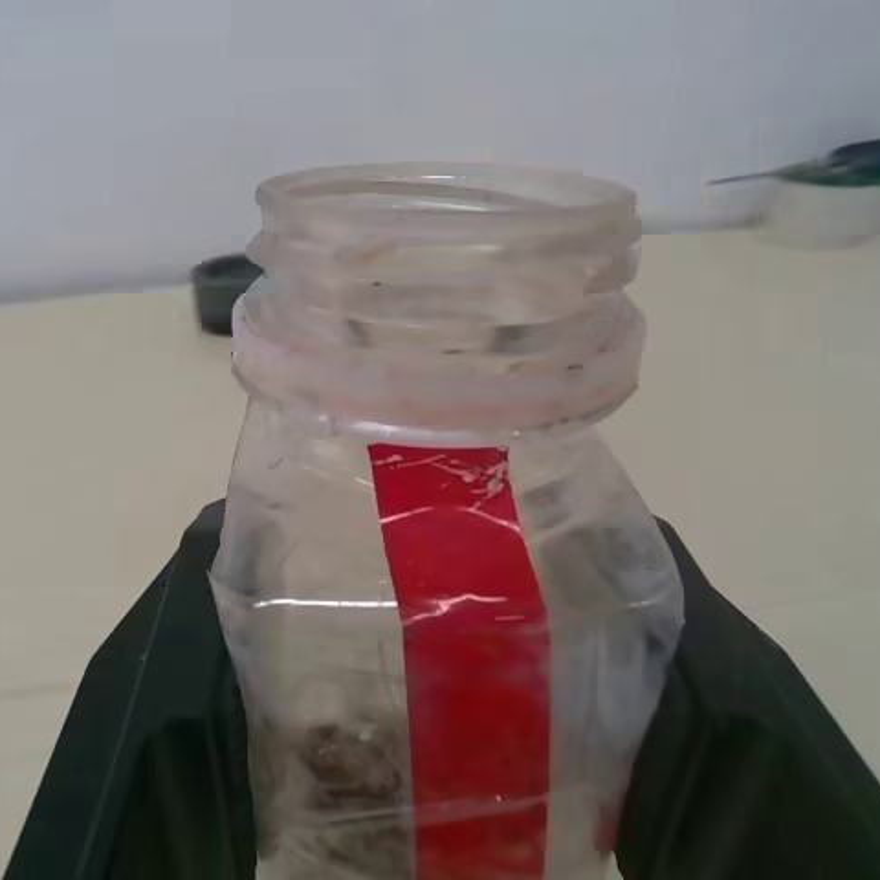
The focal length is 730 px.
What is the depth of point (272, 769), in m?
0.065
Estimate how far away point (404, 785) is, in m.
0.062
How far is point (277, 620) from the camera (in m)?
0.061
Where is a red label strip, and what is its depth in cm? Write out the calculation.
Pixel: (459, 642)
Opposite edges: (405, 667), (549, 651)
Apparent span = √((549 - 405)² + (667 - 651)²) = 145 px
Real span ≈ 1.2 cm
Distance = focal length × real span / apparent span = 730 × 1.2 / 145 = 6.0 cm
